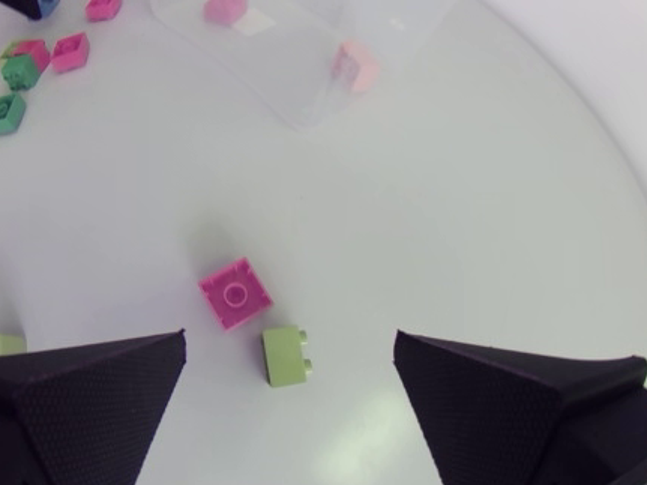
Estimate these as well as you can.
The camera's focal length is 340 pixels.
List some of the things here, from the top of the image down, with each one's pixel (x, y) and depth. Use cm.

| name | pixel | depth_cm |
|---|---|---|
| pink toy brick | [36, 48] | 21.1 |
| pink toy brick | [71, 53] | 21.9 |
| clear plastic container | [308, 60] | 27.2 |
| pink toy brick | [353, 63] | 27.8 |
| pink toy brick | [234, 293] | 18.9 |
| light green toy brick | [285, 362] | 17.0 |

